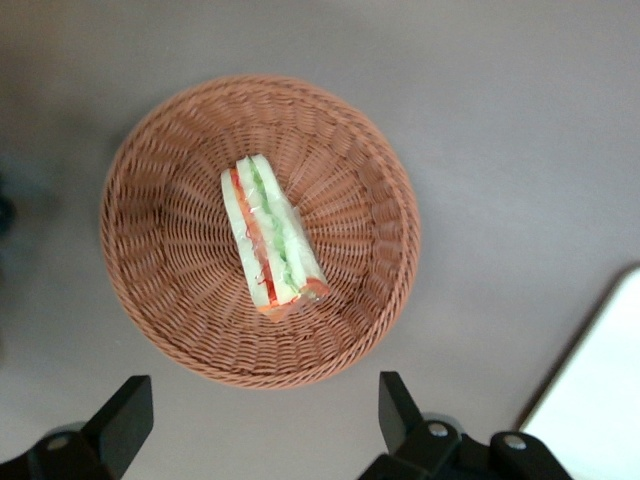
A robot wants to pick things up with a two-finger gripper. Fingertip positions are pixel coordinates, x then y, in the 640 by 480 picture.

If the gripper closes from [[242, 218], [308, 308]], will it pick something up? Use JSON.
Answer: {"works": false, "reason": "slips"}

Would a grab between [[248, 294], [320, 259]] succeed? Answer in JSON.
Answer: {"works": true}

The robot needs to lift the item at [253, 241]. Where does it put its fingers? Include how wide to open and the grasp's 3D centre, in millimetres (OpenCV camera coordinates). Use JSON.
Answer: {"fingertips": [[228, 288], [326, 239]], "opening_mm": 89, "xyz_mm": [-36, 15, 305]}

